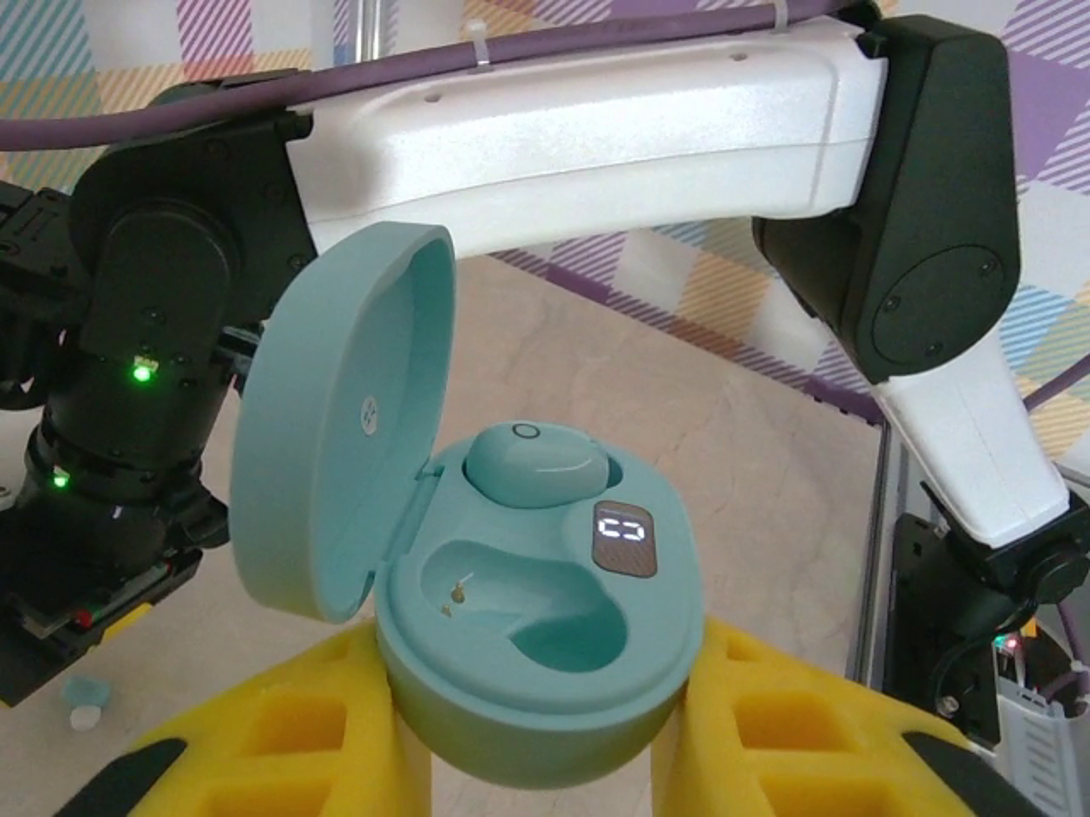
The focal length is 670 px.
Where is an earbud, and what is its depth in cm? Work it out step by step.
Pixel: (520, 463)
Opposite edges: (465, 465), (608, 465)
Apparent span = 608 - 465 = 143 px
True span ≈ 2.1 cm
Depth = focal length × true span / apparent span = 670 × 2.1 / 143 = 9.8 cm
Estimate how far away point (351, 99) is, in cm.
19.1
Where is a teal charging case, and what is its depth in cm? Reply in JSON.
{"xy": [523, 554], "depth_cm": 8.5}
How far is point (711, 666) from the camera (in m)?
0.073
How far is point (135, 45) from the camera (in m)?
0.585
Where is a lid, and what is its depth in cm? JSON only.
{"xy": [309, 540], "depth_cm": 6.2}
